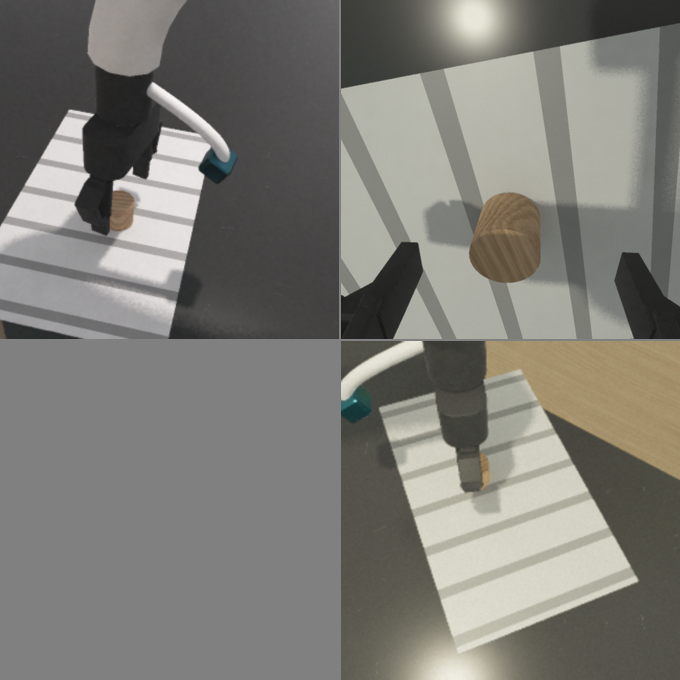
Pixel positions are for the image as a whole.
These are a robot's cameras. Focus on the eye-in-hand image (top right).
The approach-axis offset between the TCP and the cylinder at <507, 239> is 1.0 cm.
